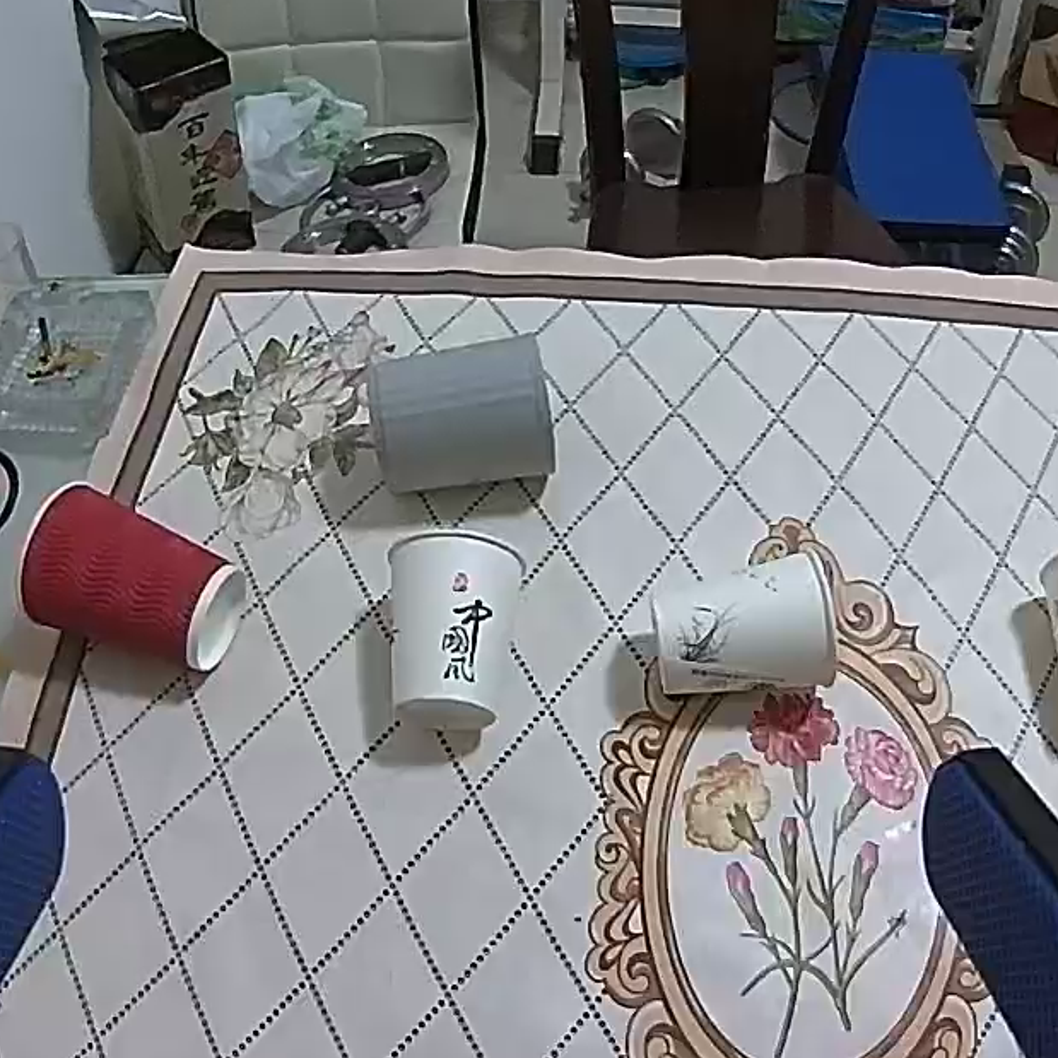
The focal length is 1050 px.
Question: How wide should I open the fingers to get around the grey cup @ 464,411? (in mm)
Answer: For the grey cup @ 464,411, the width is 101mm.

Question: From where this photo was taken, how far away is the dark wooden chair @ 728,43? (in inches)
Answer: The dark wooden chair @ 728,43 appears at a camera distance of 47.7in.

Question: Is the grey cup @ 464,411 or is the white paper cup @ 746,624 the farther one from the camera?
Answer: In terms of distance to the camera, between the grey cup @ 464,411 and the white paper cup @ 746,624 the larger belongs to the grey cup.

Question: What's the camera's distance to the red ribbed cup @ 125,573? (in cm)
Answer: The distance from the camera to the red ribbed cup @ 125,573 is 52.9cm.

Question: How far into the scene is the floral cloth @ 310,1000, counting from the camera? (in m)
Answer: In camera coordinates, the floral cloth @ 310,1000 has a depth of 0.445m.

